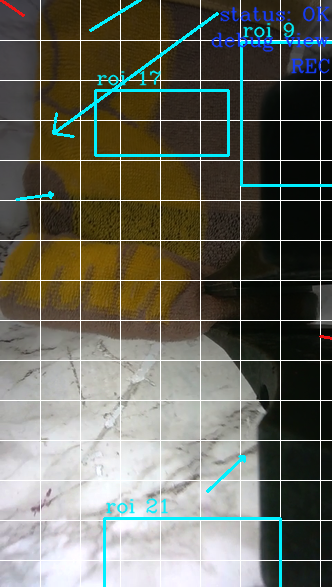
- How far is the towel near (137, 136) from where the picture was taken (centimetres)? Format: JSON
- {"result_cm": 14.7}
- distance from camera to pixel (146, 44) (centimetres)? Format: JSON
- {"result_cm": 14.4}
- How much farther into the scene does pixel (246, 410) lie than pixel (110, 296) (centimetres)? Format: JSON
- {"result_cm": 4.2}
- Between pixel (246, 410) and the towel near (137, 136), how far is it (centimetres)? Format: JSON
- {"result_cm": 15.7}
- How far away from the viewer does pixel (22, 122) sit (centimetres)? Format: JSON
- {"result_cm": 15.5}
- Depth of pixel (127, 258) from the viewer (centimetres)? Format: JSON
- {"result_cm": 13.0}
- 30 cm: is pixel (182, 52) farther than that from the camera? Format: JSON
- {"result": false}
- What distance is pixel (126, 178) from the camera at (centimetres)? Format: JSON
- {"result_cm": 14.4}
